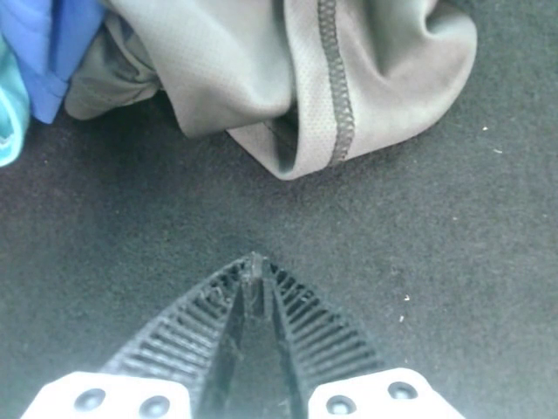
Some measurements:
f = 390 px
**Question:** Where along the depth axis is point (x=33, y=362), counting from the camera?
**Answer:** Close to 15 centimetres.

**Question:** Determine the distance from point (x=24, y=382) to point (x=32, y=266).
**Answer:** ~4 centimetres

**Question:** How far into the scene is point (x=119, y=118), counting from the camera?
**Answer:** Its depth is about 16 centimetres.

